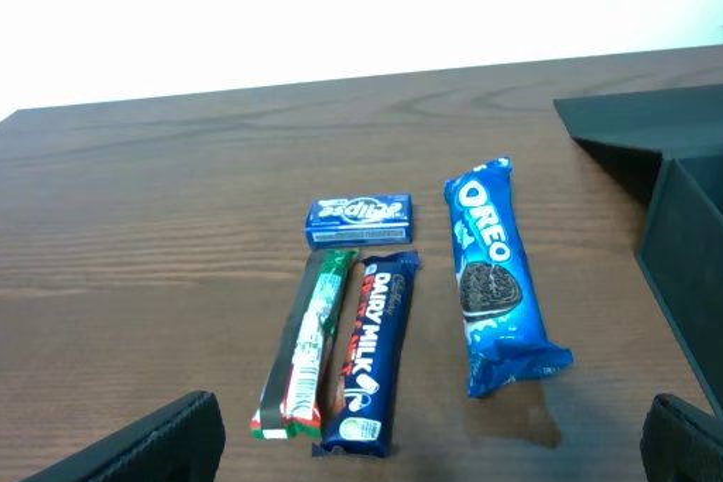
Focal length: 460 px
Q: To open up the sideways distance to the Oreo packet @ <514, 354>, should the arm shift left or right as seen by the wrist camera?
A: left
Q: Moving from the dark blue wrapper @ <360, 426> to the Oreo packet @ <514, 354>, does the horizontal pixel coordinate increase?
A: yes
